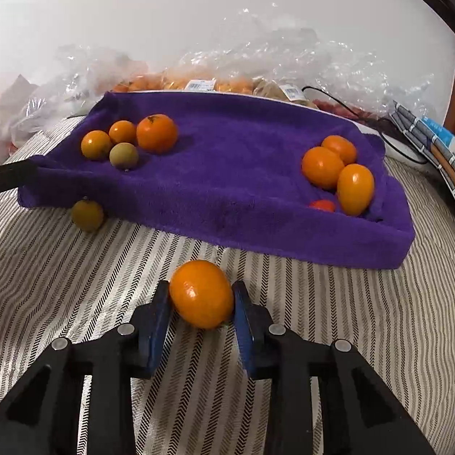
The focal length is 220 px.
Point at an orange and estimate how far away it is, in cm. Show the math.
Position in the image: (201, 293)
Edge pixels: (185, 262), (218, 327)
Apparent size = √((218 - 185)² + (327 - 262)²) = 73 px
Actual size ≈ 3.6 cm
Distance = focal length × actual size / apparent size = 220 × 3.6 / 73 = 10.8 cm
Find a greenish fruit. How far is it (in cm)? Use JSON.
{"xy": [87, 215], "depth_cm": 14.6}
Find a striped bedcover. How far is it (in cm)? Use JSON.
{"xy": [16, 293], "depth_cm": 12.1}
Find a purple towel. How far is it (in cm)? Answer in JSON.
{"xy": [233, 181], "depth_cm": 18.2}
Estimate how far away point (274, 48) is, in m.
0.293
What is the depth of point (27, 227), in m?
0.164
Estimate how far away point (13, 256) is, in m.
0.142
